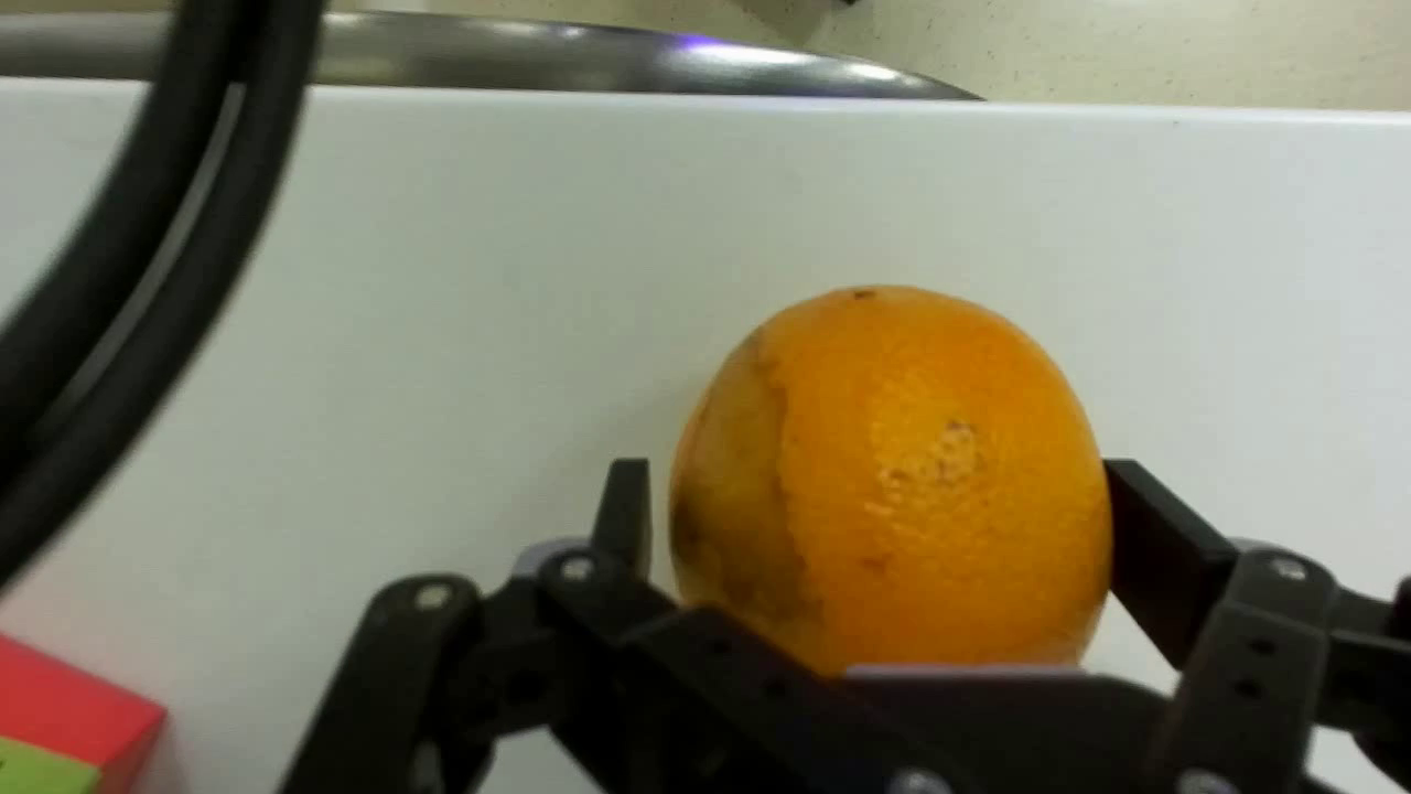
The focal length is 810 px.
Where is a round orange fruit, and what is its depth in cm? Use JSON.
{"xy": [894, 511], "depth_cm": 12.6}
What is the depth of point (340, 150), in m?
0.19
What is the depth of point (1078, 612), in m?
0.13
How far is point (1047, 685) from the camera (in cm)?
9.4
